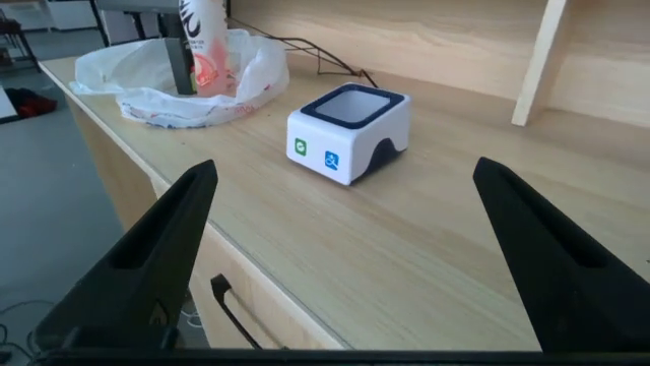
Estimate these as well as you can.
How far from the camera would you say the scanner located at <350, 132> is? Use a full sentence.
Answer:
Along the camera's viewing axis, the scanner located at <350, 132> is 0.307 m out.
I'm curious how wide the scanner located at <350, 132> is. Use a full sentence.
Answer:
For the scanner located at <350, 132>, the width is 0.133 m.
